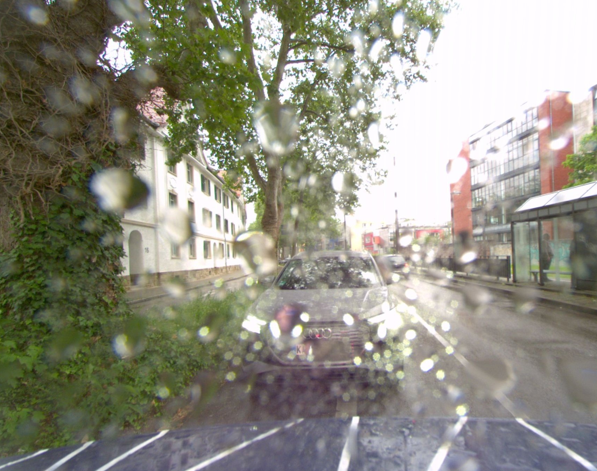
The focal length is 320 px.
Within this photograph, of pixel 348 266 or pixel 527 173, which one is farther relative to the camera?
pixel 527 173

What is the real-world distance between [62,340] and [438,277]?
57.6 ft

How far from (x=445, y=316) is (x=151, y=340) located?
21.1ft

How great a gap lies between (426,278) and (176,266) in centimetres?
1714

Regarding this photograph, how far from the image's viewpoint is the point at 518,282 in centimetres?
1028

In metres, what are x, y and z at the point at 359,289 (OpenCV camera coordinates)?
(1.06, 0.90, 5.17)

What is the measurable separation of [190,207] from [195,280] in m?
5.92

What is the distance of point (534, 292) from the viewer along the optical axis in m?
8.99

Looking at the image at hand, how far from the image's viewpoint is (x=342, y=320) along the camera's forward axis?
3.29m

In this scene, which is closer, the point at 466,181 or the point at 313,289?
the point at 313,289

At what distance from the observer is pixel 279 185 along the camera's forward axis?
1222 centimetres

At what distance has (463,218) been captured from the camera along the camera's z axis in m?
44.7

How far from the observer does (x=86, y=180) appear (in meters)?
3.63

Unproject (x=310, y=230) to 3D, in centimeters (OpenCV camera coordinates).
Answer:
(225, -62, 4770)

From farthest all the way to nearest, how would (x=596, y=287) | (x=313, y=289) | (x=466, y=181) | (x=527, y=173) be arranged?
(x=466, y=181) → (x=527, y=173) → (x=596, y=287) → (x=313, y=289)

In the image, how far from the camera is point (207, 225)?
32.2 m

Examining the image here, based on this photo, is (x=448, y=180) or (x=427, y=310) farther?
(x=448, y=180)

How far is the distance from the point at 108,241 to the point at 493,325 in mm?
6994

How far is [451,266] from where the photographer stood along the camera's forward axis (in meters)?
16.3

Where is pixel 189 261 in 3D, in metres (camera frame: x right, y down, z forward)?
(-8.02, 2.06, 26.48)

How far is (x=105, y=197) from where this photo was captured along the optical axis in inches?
156

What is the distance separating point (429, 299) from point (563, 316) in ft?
13.2

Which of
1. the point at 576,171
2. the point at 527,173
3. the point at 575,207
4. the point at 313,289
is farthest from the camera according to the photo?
the point at 527,173
